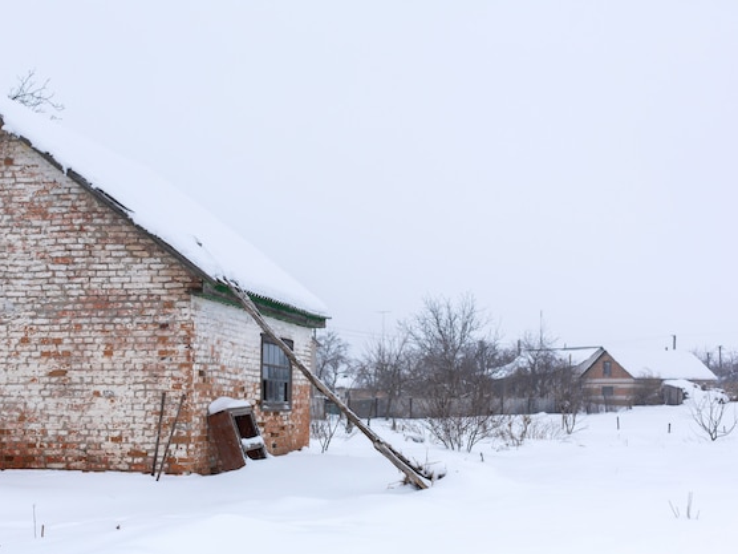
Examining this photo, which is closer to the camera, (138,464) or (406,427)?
(138,464)

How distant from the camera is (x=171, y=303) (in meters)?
11.0

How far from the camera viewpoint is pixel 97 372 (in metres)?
11.1

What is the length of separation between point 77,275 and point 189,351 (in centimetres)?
192

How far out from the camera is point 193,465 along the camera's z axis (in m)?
10.9

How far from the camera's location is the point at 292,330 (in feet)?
51.7

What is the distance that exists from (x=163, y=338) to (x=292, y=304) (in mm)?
3876

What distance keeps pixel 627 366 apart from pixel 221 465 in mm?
54941

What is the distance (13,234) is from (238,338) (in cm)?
357

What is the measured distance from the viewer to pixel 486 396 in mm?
20256

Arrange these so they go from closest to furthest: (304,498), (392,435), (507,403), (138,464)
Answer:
(304,498)
(138,464)
(392,435)
(507,403)

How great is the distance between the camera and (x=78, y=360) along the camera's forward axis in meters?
11.1

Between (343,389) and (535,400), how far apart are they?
27.4 meters

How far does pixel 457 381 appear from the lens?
71.0 feet

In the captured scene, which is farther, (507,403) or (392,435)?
(507,403)

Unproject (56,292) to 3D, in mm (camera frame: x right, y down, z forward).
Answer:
(-4336, 221, 11288)

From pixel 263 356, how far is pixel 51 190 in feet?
14.8

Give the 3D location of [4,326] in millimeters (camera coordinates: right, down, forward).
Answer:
(-5082, 685, 11353)

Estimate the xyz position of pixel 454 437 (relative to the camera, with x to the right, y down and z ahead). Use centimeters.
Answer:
(193, 362, 1831)

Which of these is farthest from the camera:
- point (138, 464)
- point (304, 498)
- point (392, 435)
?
point (392, 435)

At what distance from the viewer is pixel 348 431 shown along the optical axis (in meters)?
23.7

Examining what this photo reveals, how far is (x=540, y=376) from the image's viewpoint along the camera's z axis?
4972 centimetres
